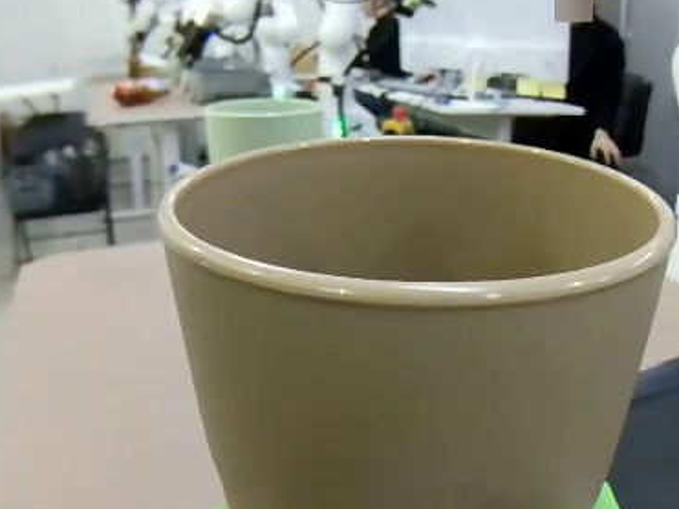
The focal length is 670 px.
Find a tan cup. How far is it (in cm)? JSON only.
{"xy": [416, 317], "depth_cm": 6.7}
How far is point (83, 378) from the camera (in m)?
0.422
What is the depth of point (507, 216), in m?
0.125
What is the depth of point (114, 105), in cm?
190.0
